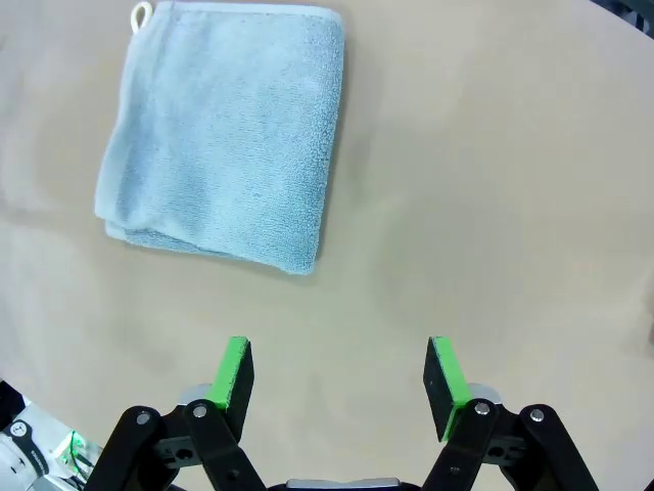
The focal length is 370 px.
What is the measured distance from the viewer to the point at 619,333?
0.245m

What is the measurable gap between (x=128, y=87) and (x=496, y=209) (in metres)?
0.295

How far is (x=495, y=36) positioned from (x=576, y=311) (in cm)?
21.6

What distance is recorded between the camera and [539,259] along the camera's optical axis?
0.242 metres

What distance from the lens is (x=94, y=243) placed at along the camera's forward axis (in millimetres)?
295

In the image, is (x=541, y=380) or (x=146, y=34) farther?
(x=541, y=380)

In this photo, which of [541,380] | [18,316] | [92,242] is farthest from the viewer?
[18,316]

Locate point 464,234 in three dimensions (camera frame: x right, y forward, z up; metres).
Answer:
(0.094, 0.246, 0.013)

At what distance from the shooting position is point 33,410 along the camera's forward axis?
51.8 cm

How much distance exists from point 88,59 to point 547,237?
408 mm

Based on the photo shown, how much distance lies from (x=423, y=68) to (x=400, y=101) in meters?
0.029

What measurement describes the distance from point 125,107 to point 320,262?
0.200 m

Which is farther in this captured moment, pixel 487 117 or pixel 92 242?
pixel 92 242

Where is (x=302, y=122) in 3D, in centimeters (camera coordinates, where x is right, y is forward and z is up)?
(-1.7, 23.9, 8.8)

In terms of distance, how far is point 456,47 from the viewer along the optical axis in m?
0.213

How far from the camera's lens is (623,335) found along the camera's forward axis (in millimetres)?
245

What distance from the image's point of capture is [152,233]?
0.280 m

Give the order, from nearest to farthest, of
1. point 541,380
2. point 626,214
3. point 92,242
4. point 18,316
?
point 626,214
point 541,380
point 92,242
point 18,316

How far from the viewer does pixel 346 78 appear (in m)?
0.231

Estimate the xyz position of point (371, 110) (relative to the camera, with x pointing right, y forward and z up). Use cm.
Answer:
(2.8, 23.4, 9.5)

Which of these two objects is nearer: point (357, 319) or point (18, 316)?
point (357, 319)

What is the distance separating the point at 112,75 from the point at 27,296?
280mm

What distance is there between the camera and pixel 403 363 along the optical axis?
0.280 metres
